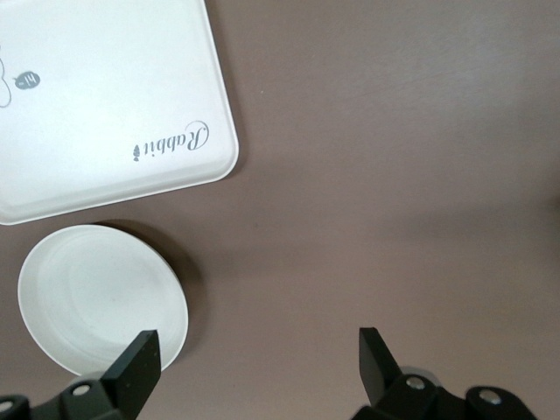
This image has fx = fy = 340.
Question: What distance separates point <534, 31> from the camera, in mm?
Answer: 295 millimetres

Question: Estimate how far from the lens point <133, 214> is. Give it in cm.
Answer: 37.3 centimetres

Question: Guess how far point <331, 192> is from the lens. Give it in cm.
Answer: 34.9 centimetres

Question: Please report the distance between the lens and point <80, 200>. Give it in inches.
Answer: 14.5 inches

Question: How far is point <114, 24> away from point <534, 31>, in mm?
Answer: 382 millimetres

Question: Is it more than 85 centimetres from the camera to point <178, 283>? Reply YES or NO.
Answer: NO

